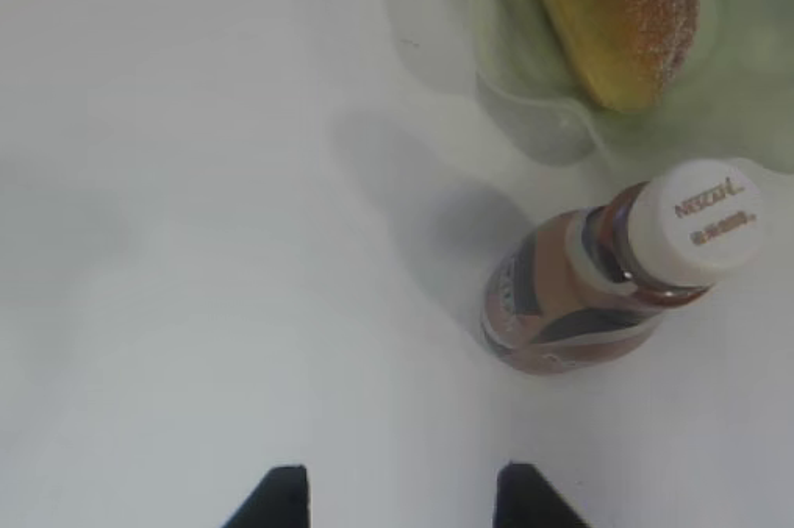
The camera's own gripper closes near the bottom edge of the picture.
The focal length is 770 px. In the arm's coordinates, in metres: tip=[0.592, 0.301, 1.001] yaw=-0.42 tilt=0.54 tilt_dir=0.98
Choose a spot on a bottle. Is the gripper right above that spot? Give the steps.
Bottle: pixel (580, 296)
Spot straight below the gripper: (342, 468)
Gap right in the picture ≈ 0.073 m
Gap up in the picture ≈ 0.060 m
Picture right, in the arm's axes = (cos(yaw), sin(yaw)) = (cos(-0.42), sin(-0.42)) = (0.913, -0.408)
Picture up, in the arm's axes = (-sin(yaw), cos(yaw)) = (0.408, 0.913)
Move = gap right * picture right + gap up * picture up = 0.073 * (0.913, -0.408) + 0.060 * (0.408, 0.913) = (0.091, 0.025) m
Target = tip + move = (0.592, 0.301) + (0.091, 0.025) = (0.683, 0.326) m
Length of the move = sqrt(0.091^2 + 0.025^2) = 0.094 m
Lined up (within 0.02 m)? 0.094 >= 0.02, so no
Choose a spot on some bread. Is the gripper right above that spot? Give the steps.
Bread: pixel (625, 22)
Spot straight below the gripper: (342, 468)
Gap right in the picture ≈ 0.112 m
Gap up in the picture ≈ 0.187 m
Picture right, in the arm's axes = (cos(yaw), sin(yaw)) = (cos(-0.42), sin(-0.42)) = (0.913, -0.408)
Picture up, in the arm's axes = (-sin(yaw), cos(yaw)) = (0.408, 0.913)
Move = gap right * picture right + gap up * picture up = 0.112 * (0.913, -0.408) + 0.187 * (0.408, 0.913) = (0.179, 0.125) m
Target = tip + move = (0.592, 0.301) + (0.179, 0.125) = (0.771, 0.426) m
Length of the move = sqrt(0.179^2 + 0.125^2) = 0.218 m
Lined up (within 0.02 m)? 0.218 >= 0.02, so no
